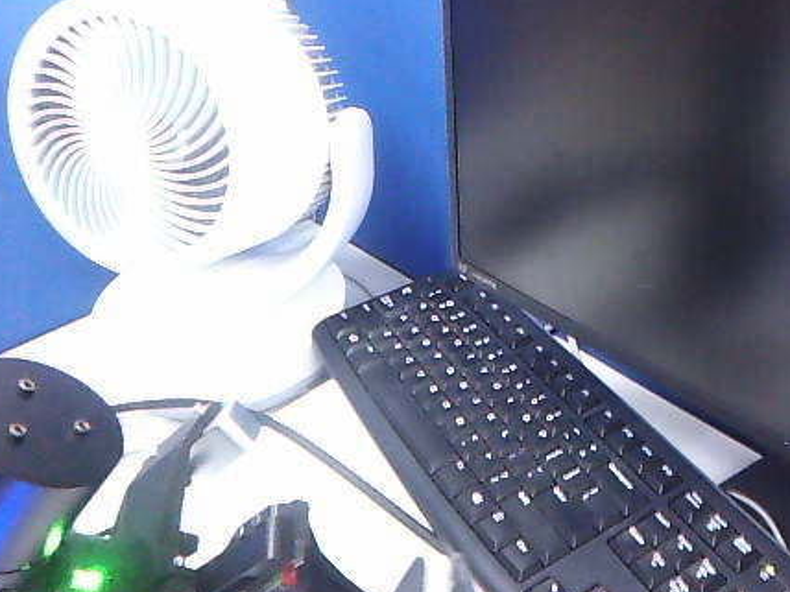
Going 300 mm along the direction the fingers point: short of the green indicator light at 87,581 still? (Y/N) N
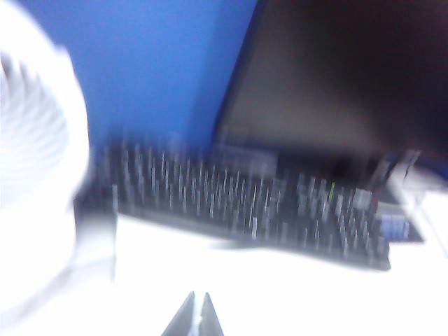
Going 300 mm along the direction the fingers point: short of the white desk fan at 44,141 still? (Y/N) N
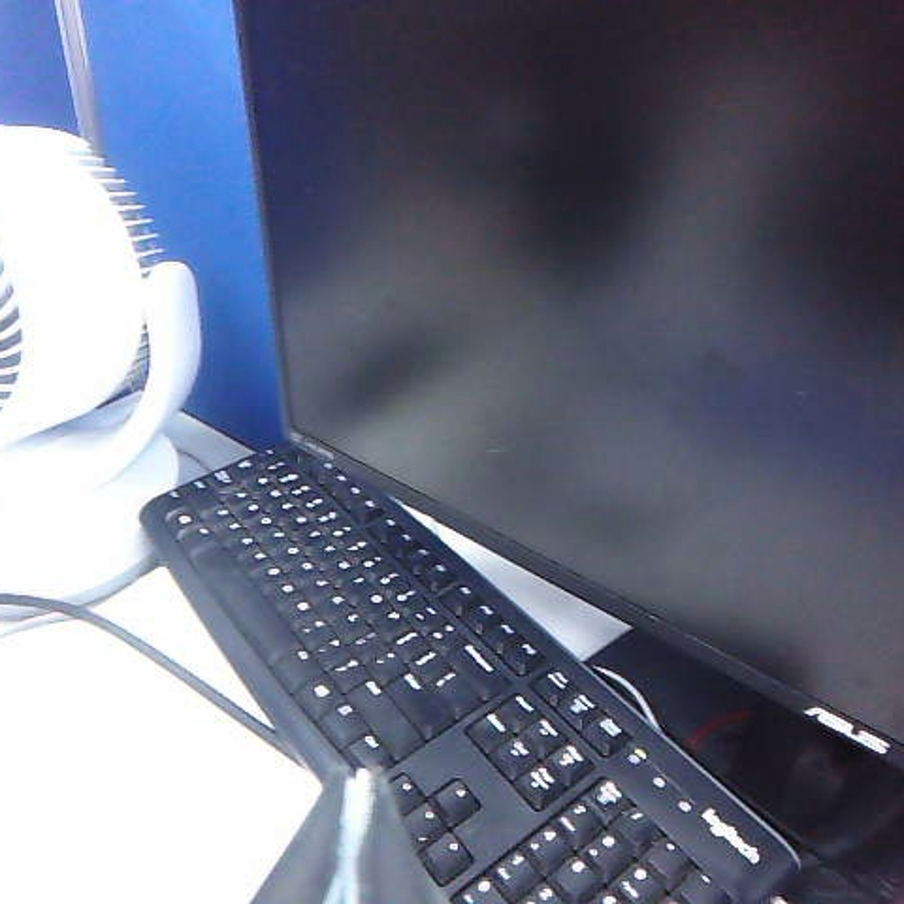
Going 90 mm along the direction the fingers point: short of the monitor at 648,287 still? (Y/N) Y
